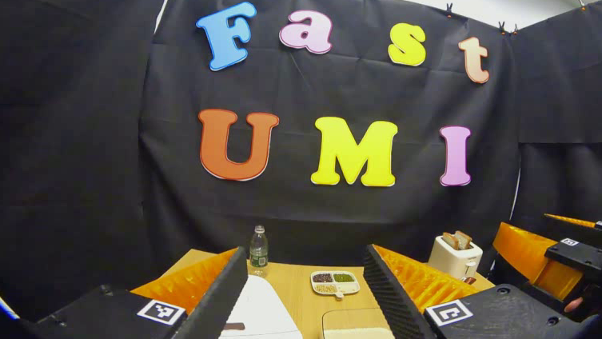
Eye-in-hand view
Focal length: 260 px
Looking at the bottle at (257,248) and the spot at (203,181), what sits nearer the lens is the bottle at (257,248).
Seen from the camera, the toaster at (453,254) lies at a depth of 636 mm.
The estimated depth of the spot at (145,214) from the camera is 885 mm.
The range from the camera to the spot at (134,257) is 805 mm.
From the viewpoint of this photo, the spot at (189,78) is 890 mm away.
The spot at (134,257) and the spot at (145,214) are 209 mm apart.
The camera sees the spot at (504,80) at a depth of 798 mm.
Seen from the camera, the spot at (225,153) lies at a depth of 919 mm.
